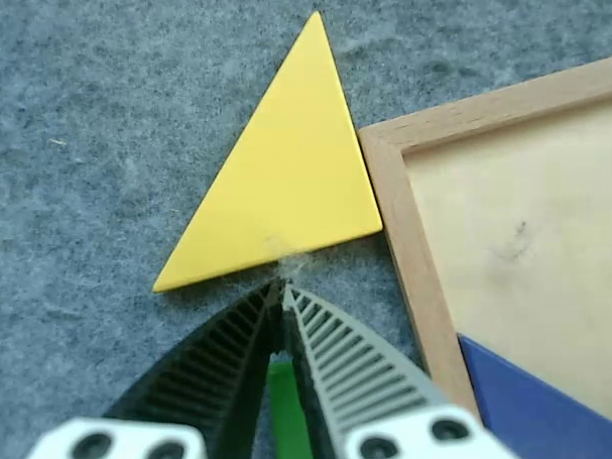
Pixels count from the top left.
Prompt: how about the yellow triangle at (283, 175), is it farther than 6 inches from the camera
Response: no

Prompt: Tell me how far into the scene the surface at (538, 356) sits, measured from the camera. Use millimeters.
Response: 129 millimeters

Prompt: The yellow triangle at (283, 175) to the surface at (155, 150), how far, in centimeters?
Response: 4.2 centimeters

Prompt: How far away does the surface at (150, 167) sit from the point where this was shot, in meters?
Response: 0.140 meters

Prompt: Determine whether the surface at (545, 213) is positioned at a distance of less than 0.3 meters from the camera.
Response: yes

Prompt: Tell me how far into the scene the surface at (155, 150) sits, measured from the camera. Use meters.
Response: 0.140 meters

